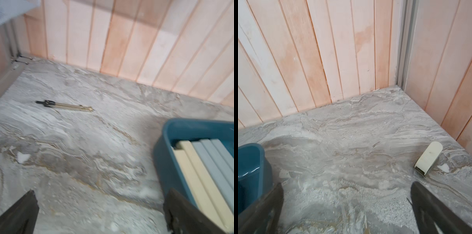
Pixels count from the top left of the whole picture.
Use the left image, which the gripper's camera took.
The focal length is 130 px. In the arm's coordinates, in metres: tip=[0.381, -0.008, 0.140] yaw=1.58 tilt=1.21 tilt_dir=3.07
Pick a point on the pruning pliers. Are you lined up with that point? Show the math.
Pruning pliers: pixel (50, 103)
Going straight down, the gripper lands at: (83, 219)
Offset right in the picture: about -0.094 m
Offset up in the picture: about 0.200 m
Picture right, in the arm's axes = (cos(yaw), sin(yaw)) = (cos(1.58), sin(1.58)) = (-0.009, 1.000)
Picture up, in the arm's axes = (-sin(yaw), cos(yaw)) = (-1.000, -0.009)
Move = offset right * picture right + offset up * picture up = -0.094 * (-0.009, 1.000) + 0.200 * (-1.000, -0.009) = (-0.199, -0.096) m
Target = tip + move = (0.381, -0.008) + (-0.199, -0.096) = (0.182, -0.104) m
Length of the move = sqrt((-0.199)^2 + (-0.096)^2) = 0.221 m
Lined up (within 0.02 m)? 0.221 >= 0.02, so no
